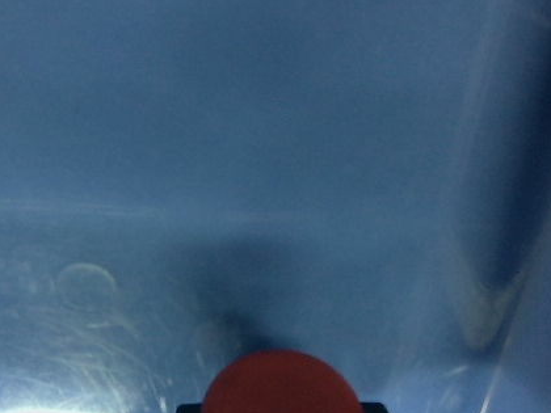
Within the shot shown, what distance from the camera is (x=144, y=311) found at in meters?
0.172

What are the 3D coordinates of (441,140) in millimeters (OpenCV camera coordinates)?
(39, -15, 146)

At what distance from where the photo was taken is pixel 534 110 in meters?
0.143

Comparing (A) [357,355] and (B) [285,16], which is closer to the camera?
(B) [285,16]

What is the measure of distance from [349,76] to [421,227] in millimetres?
46

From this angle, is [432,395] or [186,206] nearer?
[186,206]

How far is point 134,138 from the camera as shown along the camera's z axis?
0.467 ft

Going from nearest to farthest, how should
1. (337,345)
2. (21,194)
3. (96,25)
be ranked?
(96,25), (21,194), (337,345)

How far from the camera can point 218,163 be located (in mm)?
147

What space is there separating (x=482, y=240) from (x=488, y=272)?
11 mm

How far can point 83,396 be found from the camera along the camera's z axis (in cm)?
19.0

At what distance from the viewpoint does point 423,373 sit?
0.188 metres

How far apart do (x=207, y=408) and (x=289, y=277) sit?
43 mm

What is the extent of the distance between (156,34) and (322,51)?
0.118 ft

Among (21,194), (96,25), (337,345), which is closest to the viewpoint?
(96,25)

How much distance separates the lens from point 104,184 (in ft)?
0.487

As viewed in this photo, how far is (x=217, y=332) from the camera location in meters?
0.177

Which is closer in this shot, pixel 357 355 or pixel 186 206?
pixel 186 206

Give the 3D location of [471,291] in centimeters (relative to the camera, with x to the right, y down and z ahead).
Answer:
(5.4, 2.4, 17.1)

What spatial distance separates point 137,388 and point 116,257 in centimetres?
5.2

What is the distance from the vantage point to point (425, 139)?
0.478ft

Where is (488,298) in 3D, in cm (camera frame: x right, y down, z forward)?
(5.9, 2.6, 17.3)
